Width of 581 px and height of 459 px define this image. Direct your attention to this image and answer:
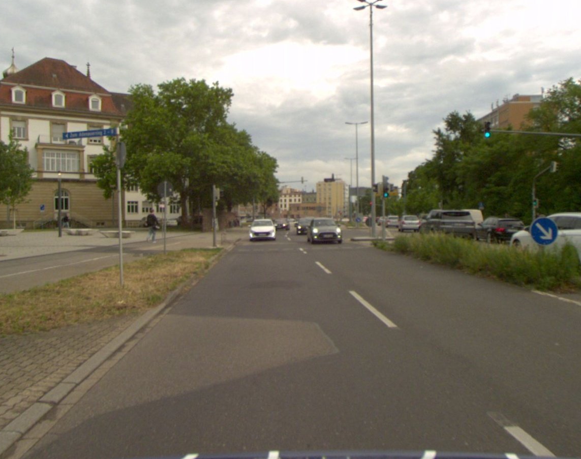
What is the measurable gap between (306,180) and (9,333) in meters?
53.9

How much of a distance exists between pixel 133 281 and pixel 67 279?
186cm

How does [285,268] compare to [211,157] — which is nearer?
[285,268]

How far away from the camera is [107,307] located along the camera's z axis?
8.21 meters

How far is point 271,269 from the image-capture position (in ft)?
46.9

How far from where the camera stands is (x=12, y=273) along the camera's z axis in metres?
12.6

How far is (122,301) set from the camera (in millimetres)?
8689

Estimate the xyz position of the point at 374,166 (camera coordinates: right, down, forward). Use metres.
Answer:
(4.96, -3.76, 27.94)

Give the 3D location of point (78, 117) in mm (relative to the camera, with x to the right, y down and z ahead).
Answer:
(-27400, -14335, 58079)

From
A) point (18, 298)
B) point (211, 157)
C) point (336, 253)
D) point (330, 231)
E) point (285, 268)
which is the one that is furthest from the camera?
point (211, 157)

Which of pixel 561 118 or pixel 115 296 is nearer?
pixel 115 296

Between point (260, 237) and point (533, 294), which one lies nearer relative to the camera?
point (533, 294)

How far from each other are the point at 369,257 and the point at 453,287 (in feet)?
23.1

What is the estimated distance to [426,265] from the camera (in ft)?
46.6

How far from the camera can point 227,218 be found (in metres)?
60.6

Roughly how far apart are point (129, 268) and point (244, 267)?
3592 millimetres

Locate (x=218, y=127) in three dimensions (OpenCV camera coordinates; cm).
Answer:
(-834, -1162, 5237)

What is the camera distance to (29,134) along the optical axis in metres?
55.2

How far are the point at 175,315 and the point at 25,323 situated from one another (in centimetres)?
229

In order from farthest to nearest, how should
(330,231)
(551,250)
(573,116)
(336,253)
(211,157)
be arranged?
1. (573,116)
2. (211,157)
3. (330,231)
4. (336,253)
5. (551,250)

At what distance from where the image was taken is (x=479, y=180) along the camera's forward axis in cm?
6255

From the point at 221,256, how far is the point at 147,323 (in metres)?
11.2

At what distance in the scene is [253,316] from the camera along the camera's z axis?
7.78 meters
